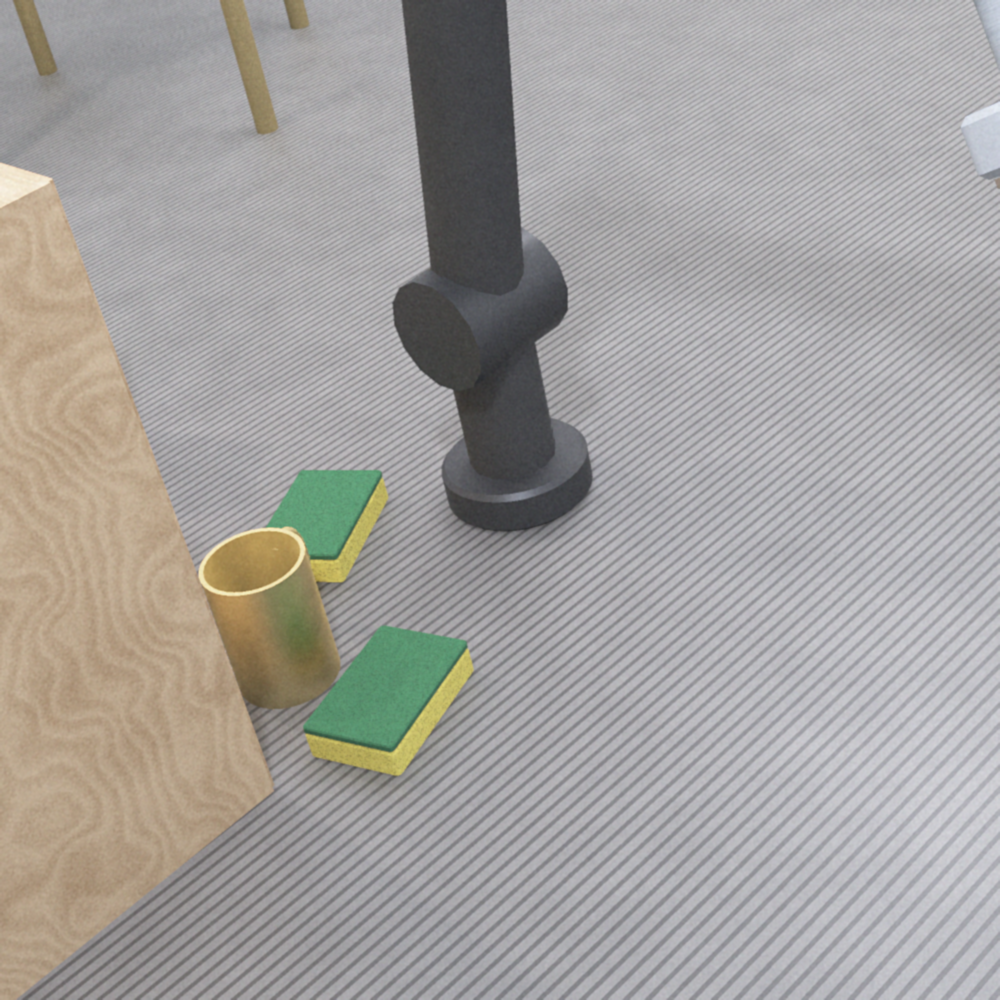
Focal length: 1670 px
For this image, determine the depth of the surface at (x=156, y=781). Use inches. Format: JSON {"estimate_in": 40.7}
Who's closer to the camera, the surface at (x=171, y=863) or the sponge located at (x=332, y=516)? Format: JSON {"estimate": "surface at (x=171, y=863)"}
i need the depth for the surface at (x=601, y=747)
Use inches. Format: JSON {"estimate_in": 42.8}
